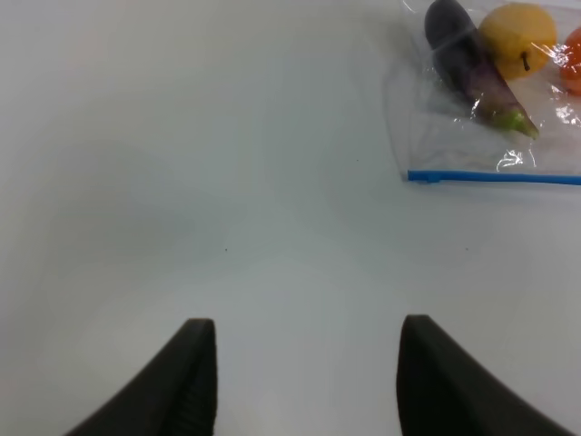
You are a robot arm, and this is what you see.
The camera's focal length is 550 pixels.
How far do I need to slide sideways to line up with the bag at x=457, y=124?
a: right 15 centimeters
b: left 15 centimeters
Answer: a
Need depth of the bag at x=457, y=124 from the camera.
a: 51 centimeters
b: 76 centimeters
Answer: a
